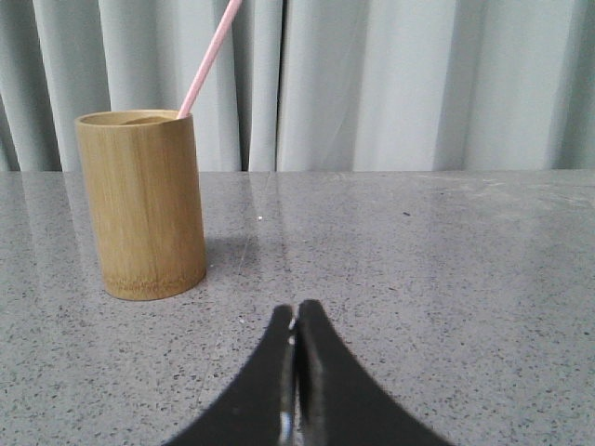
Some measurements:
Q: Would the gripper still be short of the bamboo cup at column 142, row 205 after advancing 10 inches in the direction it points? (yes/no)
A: No.
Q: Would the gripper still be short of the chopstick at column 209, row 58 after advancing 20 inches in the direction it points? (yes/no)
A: No.
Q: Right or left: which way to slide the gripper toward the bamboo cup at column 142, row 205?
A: left
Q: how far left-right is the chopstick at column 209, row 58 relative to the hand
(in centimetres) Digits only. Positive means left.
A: +6.5
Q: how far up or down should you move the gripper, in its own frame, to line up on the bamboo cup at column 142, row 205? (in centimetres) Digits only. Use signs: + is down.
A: +3.5
